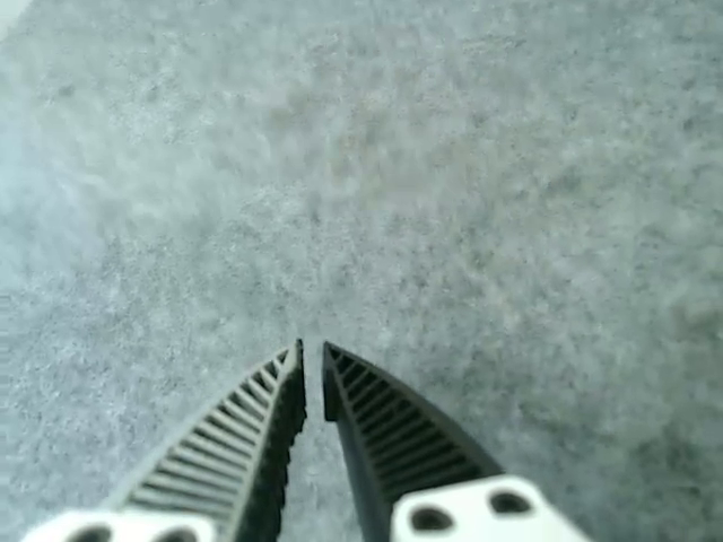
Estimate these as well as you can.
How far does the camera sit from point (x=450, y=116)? around 19.8 cm
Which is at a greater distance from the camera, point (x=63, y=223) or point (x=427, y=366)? point (x=63, y=223)
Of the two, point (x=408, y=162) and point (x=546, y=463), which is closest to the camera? point (x=546, y=463)
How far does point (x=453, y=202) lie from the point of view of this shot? around 18.6 cm
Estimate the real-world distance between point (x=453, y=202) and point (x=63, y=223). around 17.1 cm
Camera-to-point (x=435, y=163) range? around 19.3 cm
